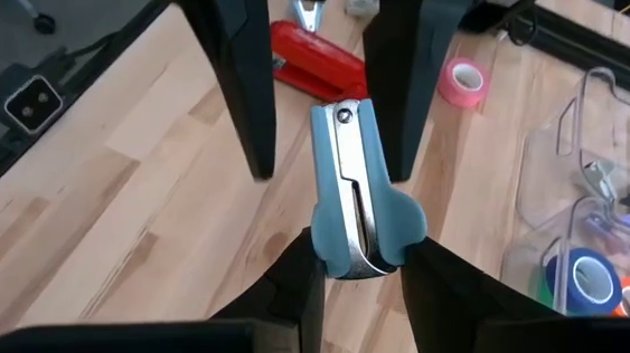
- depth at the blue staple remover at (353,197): 4 in
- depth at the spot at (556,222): 15 in
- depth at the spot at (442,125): 18 in
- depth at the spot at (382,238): 4 in
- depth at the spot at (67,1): 58 in
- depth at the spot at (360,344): 13 in
